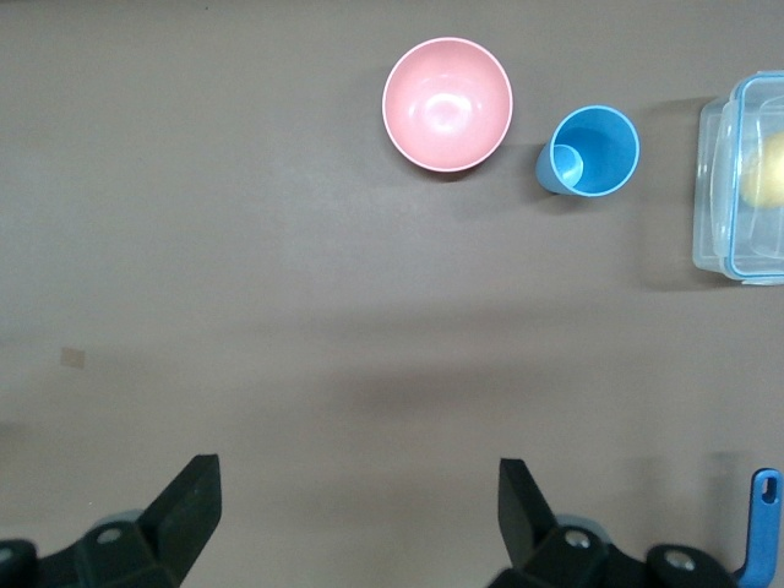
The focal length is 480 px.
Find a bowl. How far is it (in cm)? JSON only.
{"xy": [447, 91], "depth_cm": 52.3}
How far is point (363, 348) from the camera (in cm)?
57.3
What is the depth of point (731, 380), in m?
0.565
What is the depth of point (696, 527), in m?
0.587
